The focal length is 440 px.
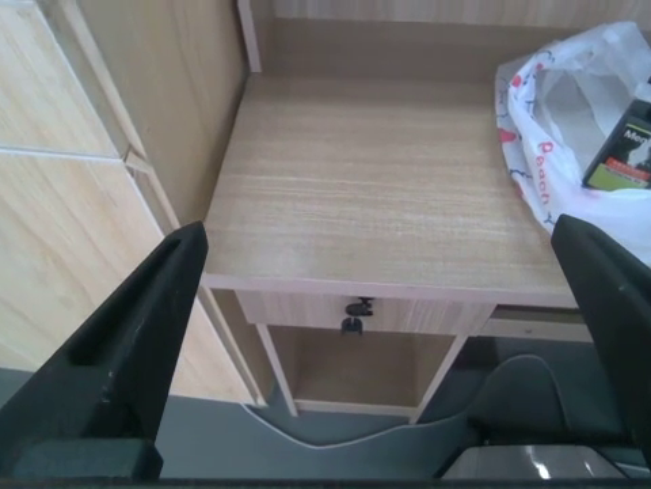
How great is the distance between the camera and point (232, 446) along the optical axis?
1.004 metres

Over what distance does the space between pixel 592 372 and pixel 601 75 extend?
778mm

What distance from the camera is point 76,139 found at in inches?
14.57

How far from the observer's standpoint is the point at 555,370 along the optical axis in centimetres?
108.4

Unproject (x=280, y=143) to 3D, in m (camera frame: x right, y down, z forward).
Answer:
(-0.055, -0.120, 0.547)

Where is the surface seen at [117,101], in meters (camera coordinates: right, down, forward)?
(-0.161, -0.110, 0.354)

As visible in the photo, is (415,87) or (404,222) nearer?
(404,222)

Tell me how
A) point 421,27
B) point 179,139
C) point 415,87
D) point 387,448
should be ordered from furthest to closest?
point 387,448 → point 421,27 → point 415,87 → point 179,139

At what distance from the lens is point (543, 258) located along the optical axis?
0.450 metres

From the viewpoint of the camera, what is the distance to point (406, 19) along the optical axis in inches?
27.38

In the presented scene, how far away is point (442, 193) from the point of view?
1.638 feet

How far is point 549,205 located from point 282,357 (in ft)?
1.610

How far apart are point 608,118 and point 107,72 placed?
1.846 feet

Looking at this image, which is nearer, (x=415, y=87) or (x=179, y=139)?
(x=179, y=139)

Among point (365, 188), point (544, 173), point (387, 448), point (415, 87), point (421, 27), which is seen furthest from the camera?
point (387, 448)

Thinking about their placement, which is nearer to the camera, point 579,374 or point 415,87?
point 415,87

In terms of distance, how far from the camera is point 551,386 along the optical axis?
1.060m

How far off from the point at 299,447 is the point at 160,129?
31.79 inches

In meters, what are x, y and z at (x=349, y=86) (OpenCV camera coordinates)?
(0.031, -0.211, 0.611)

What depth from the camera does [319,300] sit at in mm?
489

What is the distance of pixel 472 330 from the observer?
545 millimetres

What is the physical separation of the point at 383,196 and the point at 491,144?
160mm

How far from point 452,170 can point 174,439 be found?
86.9 cm
